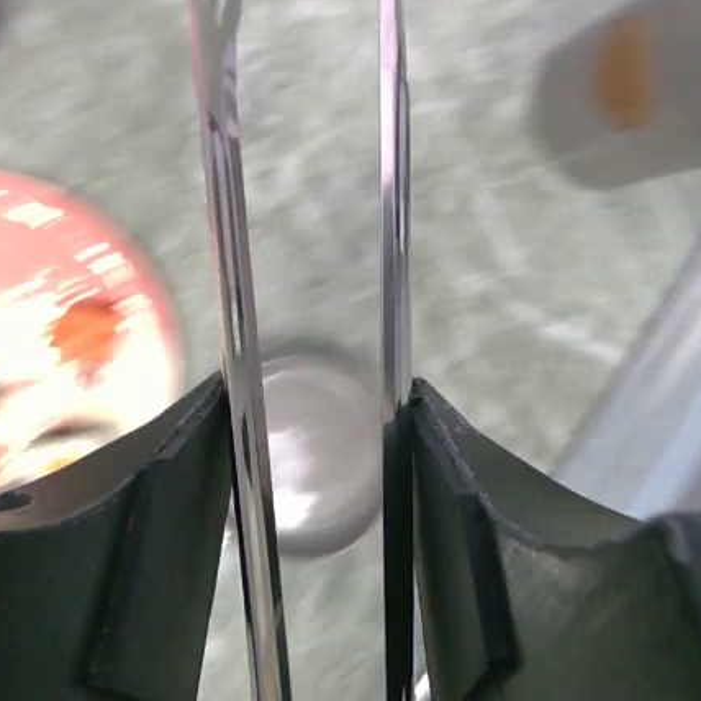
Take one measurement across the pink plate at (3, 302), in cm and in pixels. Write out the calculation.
Real size ≈ 15.0 cm
Opposite edges: (3, 172), (3, 464)
Apparent size = 464 - 172 = 292 px
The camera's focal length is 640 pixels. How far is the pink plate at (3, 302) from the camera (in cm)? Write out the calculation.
Depth = focal length * real size / apparent size = 640 * 15.0 / 292 = 32.9 cm
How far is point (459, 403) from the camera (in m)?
0.410
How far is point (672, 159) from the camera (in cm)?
34.7
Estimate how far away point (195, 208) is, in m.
0.362
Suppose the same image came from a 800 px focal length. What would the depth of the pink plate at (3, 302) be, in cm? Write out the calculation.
Depth = focal length * real size / apparent size = 800 * 15.0 / 292 = 41.1 cm
